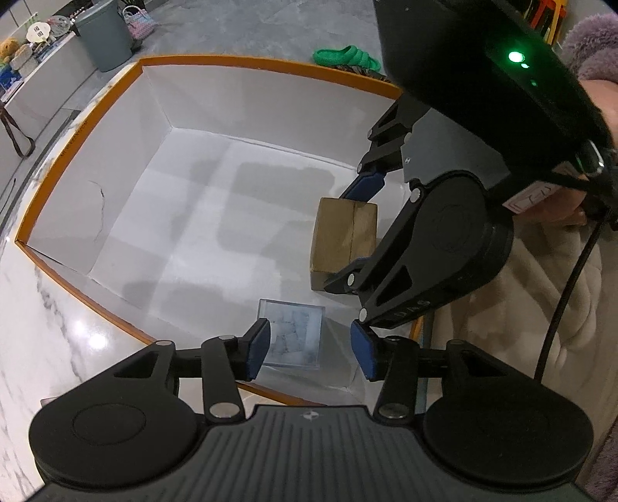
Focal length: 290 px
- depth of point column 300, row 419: 2 inches.
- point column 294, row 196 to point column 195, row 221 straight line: 4 inches.
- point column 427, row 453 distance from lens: 2 inches.
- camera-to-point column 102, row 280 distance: 9 inches.
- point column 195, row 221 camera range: 10 inches.
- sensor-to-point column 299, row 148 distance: 11 inches.
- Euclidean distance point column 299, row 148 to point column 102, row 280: 9 inches.
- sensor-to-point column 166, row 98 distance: 10 inches.
